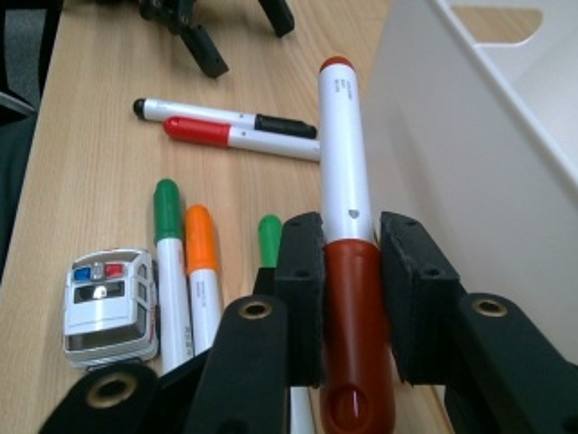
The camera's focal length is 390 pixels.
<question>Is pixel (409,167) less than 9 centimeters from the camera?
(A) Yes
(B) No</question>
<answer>(B) No</answer>
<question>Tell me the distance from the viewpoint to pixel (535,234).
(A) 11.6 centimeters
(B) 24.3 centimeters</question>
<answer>(A) 11.6 centimeters</answer>
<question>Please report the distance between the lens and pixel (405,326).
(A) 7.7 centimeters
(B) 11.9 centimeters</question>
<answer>(A) 7.7 centimeters</answer>
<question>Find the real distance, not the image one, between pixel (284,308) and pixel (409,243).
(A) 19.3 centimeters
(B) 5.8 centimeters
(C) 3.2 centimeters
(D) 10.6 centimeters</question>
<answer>(C) 3.2 centimeters</answer>
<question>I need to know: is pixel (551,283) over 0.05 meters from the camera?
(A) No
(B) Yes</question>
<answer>(B) Yes</answer>
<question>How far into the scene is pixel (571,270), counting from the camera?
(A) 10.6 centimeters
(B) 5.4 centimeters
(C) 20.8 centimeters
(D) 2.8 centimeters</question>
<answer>(A) 10.6 centimeters</answer>
